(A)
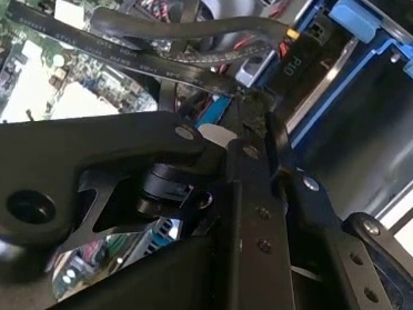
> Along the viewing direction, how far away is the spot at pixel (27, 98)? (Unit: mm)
About 345 millimetres from the camera.
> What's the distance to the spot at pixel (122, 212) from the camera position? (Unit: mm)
Looks like 104 millimetres.
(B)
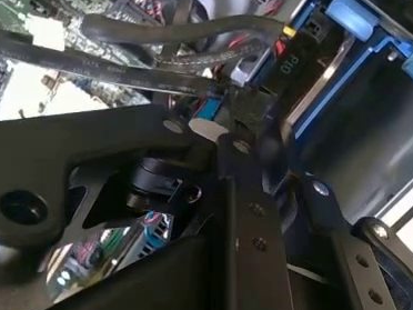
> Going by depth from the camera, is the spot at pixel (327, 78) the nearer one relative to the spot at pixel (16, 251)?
nope
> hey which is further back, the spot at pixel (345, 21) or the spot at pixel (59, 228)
the spot at pixel (345, 21)
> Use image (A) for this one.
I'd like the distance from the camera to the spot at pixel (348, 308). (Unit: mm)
It's about 77 millimetres away.
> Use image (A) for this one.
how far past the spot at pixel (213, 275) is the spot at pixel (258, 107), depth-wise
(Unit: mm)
My estimate is 69 millimetres.
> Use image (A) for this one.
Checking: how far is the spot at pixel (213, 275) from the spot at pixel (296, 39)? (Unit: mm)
It's about 93 millimetres.
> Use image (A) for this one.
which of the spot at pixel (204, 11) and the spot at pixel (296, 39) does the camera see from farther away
It's the spot at pixel (204, 11).
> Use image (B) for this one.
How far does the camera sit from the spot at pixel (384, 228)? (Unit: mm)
Looks like 114 millimetres.
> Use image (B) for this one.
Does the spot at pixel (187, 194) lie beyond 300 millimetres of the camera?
nope
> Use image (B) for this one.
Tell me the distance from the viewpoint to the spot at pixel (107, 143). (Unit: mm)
I'd estimate 93 millimetres.
